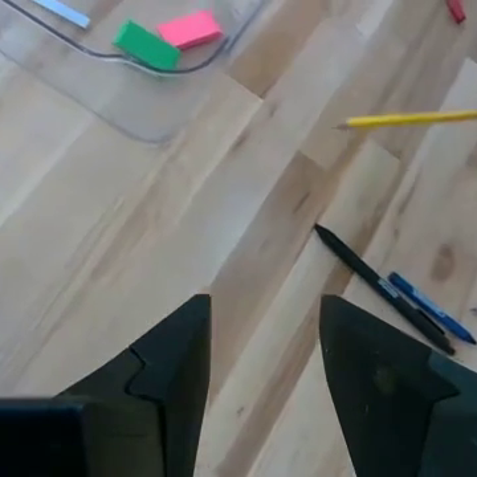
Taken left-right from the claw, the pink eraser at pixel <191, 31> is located 4 cm left.
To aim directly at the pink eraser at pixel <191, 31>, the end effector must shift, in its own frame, up.
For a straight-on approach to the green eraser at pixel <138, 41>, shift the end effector 8 cm left and 9 cm up.
